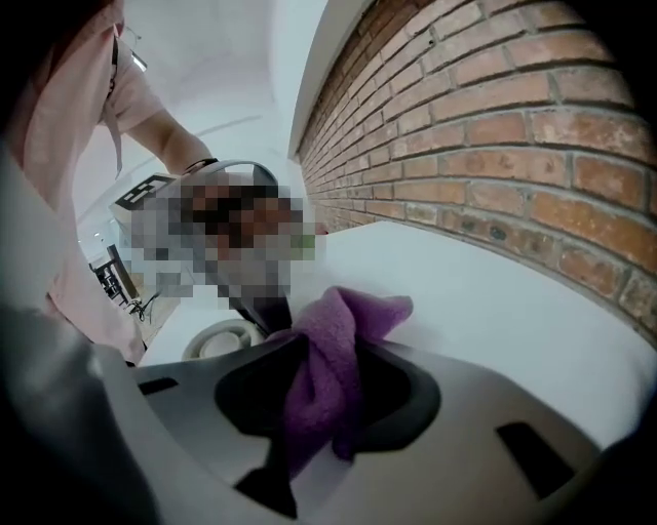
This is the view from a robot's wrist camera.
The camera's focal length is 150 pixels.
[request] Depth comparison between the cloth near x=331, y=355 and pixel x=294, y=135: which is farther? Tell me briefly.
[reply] Pixel x=294, y=135 is farther.
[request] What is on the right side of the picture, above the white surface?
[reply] A brick wall
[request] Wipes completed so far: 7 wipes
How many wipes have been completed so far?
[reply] So far, 7 wipes have been completed.
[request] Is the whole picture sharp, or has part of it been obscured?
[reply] Part is pixelated
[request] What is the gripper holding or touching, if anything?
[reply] A purple cloth
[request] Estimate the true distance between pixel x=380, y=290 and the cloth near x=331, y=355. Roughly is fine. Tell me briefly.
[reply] Best guess: 5 in.
